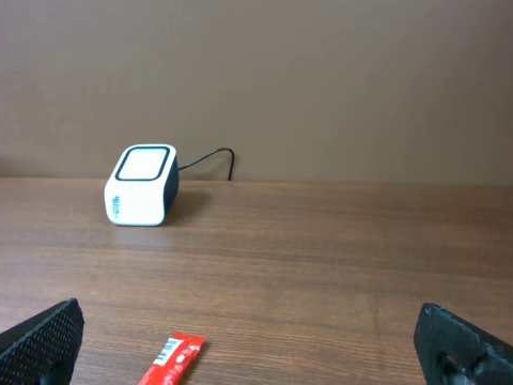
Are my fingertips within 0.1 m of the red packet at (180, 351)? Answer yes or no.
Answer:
no
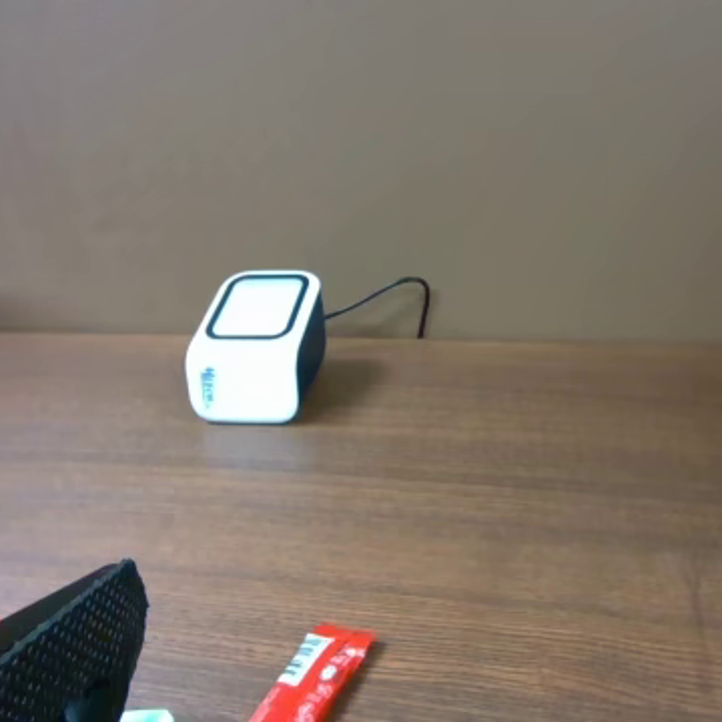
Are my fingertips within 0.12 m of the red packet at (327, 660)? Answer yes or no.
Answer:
no
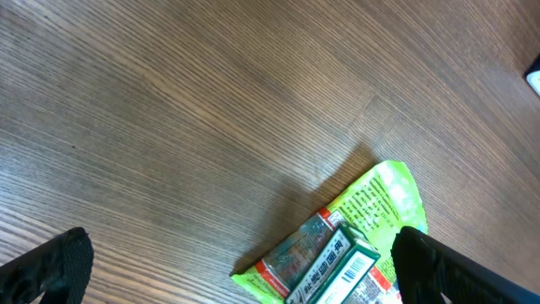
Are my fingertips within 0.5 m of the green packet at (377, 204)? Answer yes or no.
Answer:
yes
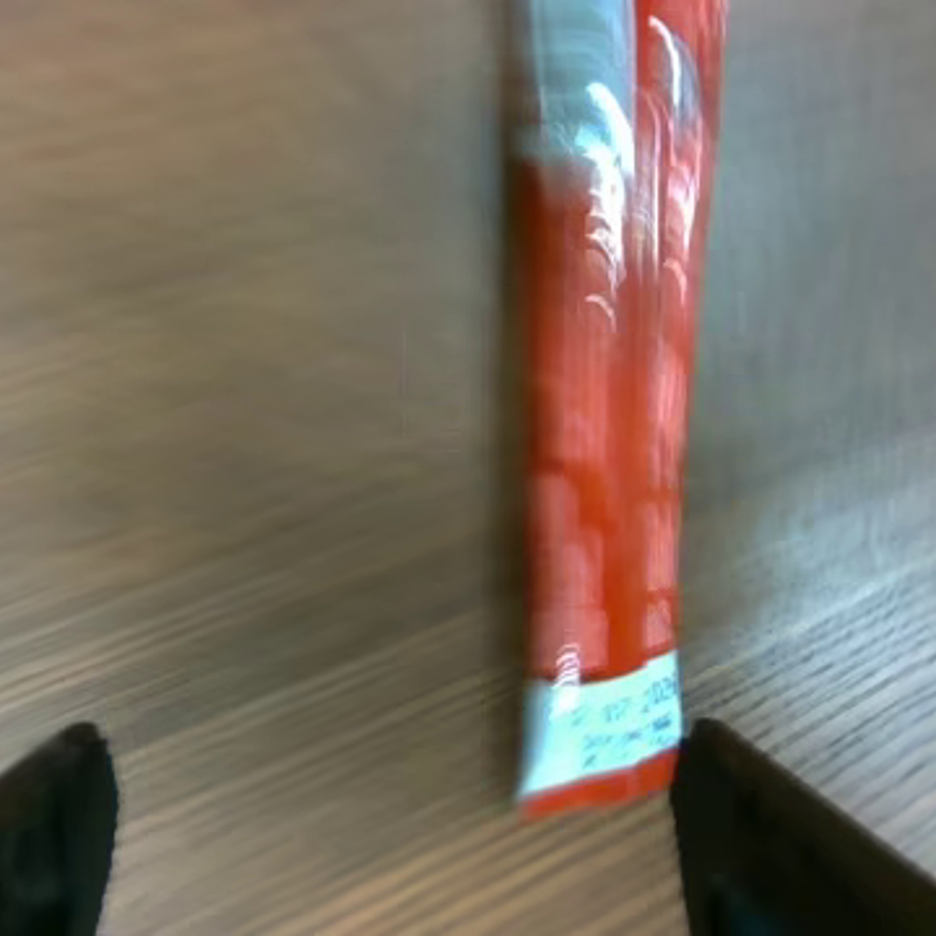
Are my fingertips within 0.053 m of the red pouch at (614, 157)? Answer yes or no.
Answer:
no
